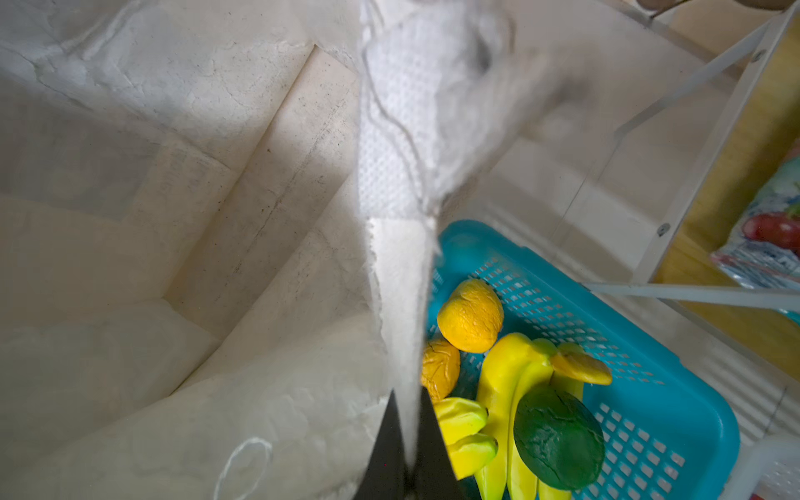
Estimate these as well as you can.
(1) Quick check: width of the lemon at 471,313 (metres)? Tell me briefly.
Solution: 0.055 m wide.
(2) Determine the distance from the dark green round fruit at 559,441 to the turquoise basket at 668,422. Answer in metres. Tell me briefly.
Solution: Just about 0.102 m.
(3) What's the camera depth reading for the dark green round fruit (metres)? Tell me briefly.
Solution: Looks like 0.214 m.
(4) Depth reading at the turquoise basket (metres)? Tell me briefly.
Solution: It's 0.233 m away.
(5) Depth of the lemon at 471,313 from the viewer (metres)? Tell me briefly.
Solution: 0.262 m or so.
